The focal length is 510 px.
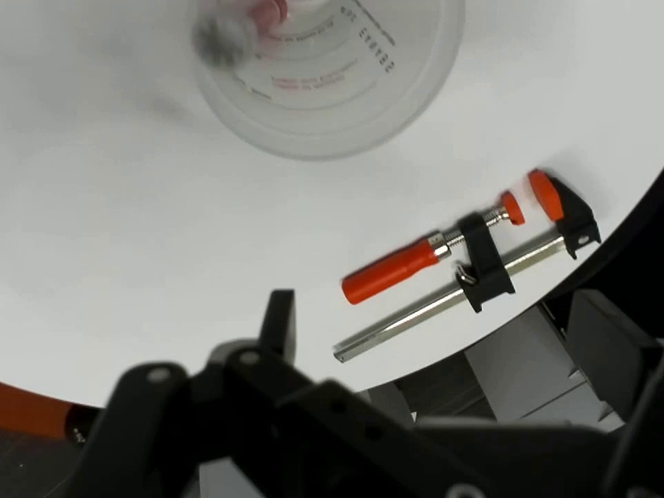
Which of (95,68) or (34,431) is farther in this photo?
(34,431)

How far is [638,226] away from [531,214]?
63.5 centimetres

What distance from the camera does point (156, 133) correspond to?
0.297 metres

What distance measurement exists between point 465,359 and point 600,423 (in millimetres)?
529

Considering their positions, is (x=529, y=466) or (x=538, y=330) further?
(x=538, y=330)

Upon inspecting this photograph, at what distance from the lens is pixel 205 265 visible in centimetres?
37.8

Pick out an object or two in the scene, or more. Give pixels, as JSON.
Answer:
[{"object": "marker", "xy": [268, 15]}]

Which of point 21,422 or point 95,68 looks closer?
point 95,68

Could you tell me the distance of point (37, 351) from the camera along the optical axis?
40.0cm

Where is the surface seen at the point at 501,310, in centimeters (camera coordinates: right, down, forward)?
(17.2, 6.2, 51.4)

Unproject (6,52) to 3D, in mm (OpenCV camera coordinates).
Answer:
(-159, -96, 250)

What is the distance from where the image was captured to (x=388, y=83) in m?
0.201

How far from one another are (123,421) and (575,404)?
5.697ft

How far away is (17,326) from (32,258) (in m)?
0.072

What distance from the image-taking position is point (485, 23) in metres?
0.298

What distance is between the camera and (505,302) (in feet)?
1.665

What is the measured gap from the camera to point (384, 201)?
0.376 metres

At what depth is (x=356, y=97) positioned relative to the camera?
20.4 centimetres
